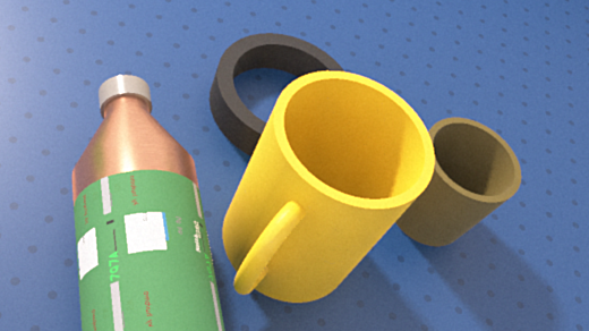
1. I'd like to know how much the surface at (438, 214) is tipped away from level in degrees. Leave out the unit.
87
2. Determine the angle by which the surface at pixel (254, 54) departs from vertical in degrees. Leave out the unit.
0
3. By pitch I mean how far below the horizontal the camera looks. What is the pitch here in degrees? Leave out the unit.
49
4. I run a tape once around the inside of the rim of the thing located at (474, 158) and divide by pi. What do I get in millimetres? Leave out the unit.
53
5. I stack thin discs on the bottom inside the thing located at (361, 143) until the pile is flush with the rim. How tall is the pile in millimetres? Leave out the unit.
100
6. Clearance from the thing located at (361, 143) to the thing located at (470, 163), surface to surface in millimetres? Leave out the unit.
34
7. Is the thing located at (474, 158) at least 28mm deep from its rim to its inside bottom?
Yes
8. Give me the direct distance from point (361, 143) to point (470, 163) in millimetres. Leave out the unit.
104
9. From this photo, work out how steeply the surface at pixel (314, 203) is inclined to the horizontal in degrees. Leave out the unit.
90
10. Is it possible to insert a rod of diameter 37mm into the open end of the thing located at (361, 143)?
Yes
